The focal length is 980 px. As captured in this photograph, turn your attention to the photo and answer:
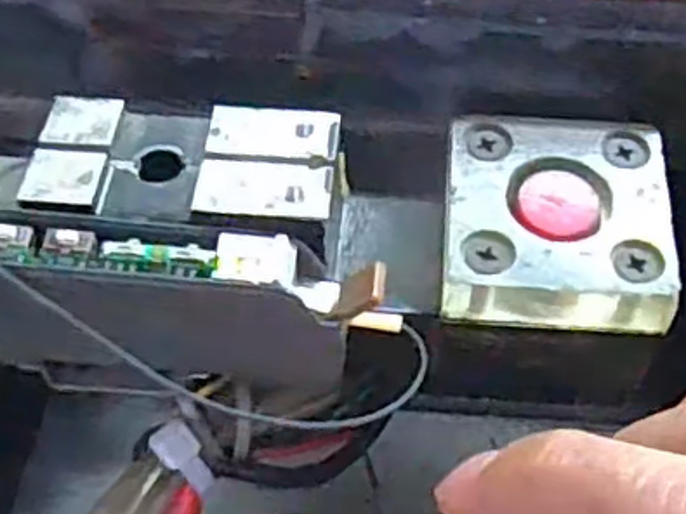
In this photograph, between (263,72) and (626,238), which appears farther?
(263,72)

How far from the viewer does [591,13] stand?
0.601 ft

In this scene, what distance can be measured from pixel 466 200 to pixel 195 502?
0.243 feet

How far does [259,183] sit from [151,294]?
0.082 ft

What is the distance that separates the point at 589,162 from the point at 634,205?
0.013 m

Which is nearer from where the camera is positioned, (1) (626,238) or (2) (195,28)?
(1) (626,238)

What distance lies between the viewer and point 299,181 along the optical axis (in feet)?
0.530

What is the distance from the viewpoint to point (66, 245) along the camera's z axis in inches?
6.17

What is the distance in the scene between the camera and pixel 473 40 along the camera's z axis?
7.23 inches

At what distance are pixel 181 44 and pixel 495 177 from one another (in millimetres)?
67

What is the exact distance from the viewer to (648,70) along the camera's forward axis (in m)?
0.186

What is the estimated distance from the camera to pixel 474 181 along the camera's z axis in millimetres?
178

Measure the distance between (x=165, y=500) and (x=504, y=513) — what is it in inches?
2.70

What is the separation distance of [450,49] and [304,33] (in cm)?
2.8

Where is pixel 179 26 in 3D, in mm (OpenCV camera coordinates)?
(-31, -44, 191)

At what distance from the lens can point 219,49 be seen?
0.192 metres

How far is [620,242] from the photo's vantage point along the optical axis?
6.70 inches

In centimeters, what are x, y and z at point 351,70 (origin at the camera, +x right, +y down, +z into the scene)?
(0.2, -3.6, 19.1)

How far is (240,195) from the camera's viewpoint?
0.159 metres

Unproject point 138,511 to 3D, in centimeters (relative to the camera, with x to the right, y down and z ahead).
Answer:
(-3.6, 4.5, 17.5)
